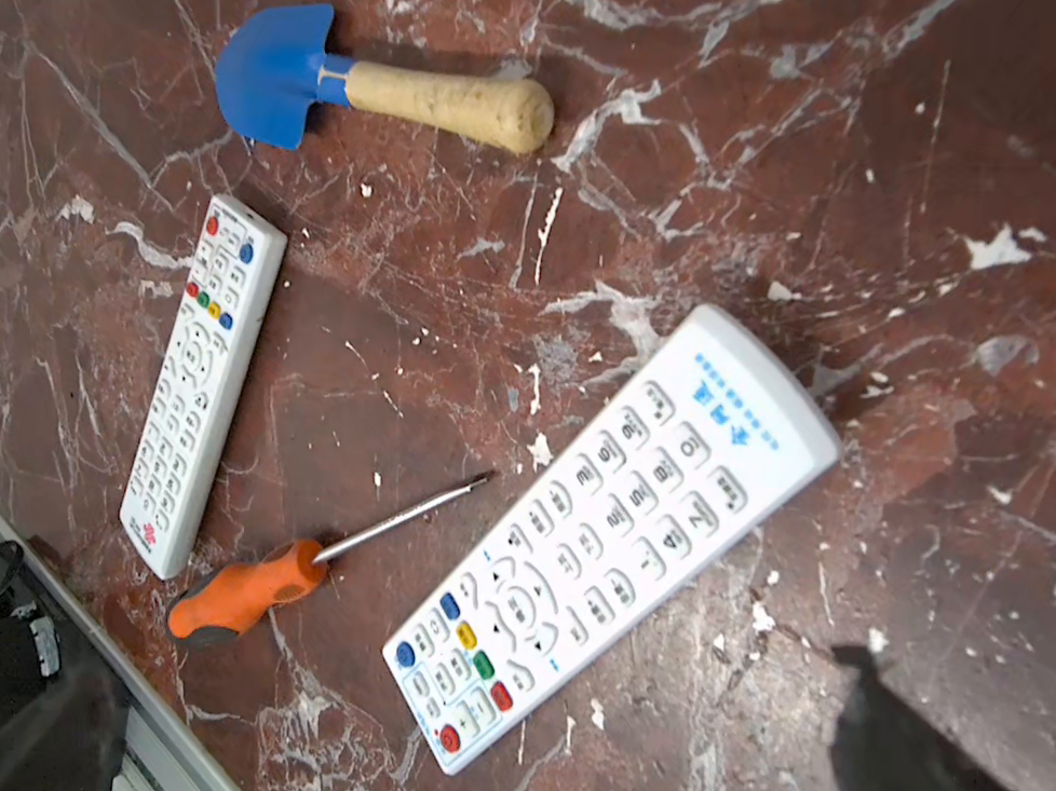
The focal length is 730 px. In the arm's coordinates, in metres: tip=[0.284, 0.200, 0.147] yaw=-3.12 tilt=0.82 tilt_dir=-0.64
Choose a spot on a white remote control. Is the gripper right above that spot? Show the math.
White remote control: at (713, 439)
Spot straight below the gripper: (759, 504)
Gap right in the image ≈ -0.012 m
Gap up in the image ≈ 0.014 m
Image right, in the arm's axes = (cos(yaw), sin(yaw)) = (cos(-3.12), sin(-3.12)) = (-1.000, -0.022)
Image up, in the arm's axes = (-sin(yaw), cos(yaw)) = (0.022, -1.000)
Move = gap right * image right + gap up * image up = -0.012 * (-1.000, -0.022) + 0.014 * (0.022, -1.000) = (0.012, -0.014) m
Target = tip + move = (0.284, 0.200) + (0.012, -0.014) = (0.296, 0.186) m
Distance to move = sqrt(0.012^2 + (-0.014)^2) = 0.018 m
Lined up (within 0.02 m)? 0.018 < 0.02, so yes
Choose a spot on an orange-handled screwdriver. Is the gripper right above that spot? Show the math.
Orange-handled screwdriver: at (244, 588)
Spot straight below the gripper: (759, 504)
Gap right in the image ≈ -0.222 m
Gap up in the image ≈ -0.070 m
Image right, in the arm's axes = (cos(yaw), sin(yaw)) = (cos(-3.12), sin(-3.12)) = (-1.000, -0.022)
Image up, in the arm's axes = (-sin(yaw), cos(yaw)) = (0.022, -1.000)
Move = gap right * image right + gap up * image up = -0.222 * (-1.000, -0.022) + (-0.070) * (0.022, -1.000) = (0.220, 0.075) m
Target = tip + move = (0.284, 0.200) + (0.220, 0.075) = (0.504, 0.275) m
Distance to move = sqrt(0.220^2 + 0.075^2) = 0.232 m
Lined up (within 0.02 m)? 0.232 >= 0.02, so no
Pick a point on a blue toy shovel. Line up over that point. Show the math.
Blue toy shovel: at (281, 70)
Spot straight below the gripper: (759, 504)
Gap right in the image ≈ -0.212 m
Gap up in the image ≈ 0.147 m
Image right, in the arm's axes = (cos(yaw), sin(yaw)) = (cos(-3.12), sin(-3.12)) = (-1.000, -0.022)
Image up, in the arm's axes = (-sin(yaw), cos(yaw)) = (0.022, -1.000)
Move = gap right * image right + gap up * image up = -0.212 * (-1.000, -0.022) + 0.147 * (0.022, -1.000) = (0.215, -0.142) m
Target = tip + move = (0.284, 0.200) + (0.215, -0.142) = (0.499, 0.058) m
Distance to move = sqrt(0.215^2 + (-0.142)^2) = 0.258 m
Lined up to begin with (within 0.02 m)? 0.258 >= 0.02, so no
